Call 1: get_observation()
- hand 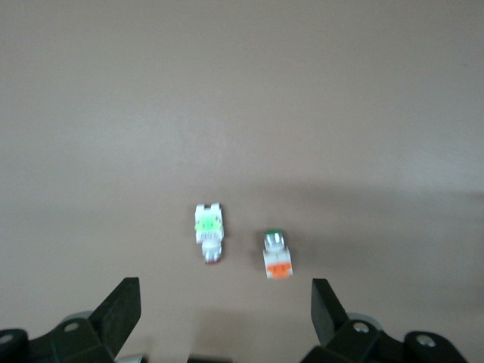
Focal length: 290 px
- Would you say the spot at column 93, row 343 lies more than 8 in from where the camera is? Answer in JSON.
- {"estimate": false}
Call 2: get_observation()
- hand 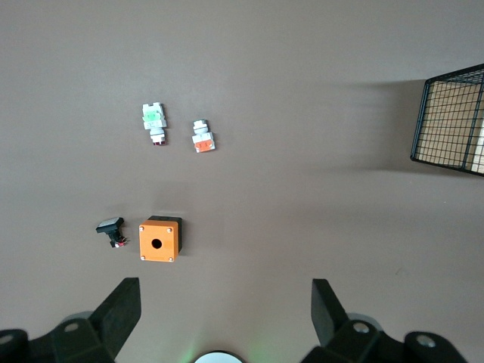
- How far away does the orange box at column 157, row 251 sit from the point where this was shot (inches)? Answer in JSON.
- {"estimate_in": 23.7}
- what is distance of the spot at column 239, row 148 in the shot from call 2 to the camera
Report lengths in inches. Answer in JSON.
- {"estimate_in": 24.0}
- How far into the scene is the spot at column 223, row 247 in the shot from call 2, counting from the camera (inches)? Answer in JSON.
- {"estimate_in": 25.7}
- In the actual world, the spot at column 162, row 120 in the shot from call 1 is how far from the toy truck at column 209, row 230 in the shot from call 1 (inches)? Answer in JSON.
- {"estimate_in": 6.9}
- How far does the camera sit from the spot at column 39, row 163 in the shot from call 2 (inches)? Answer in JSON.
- {"estimate_in": 25.1}
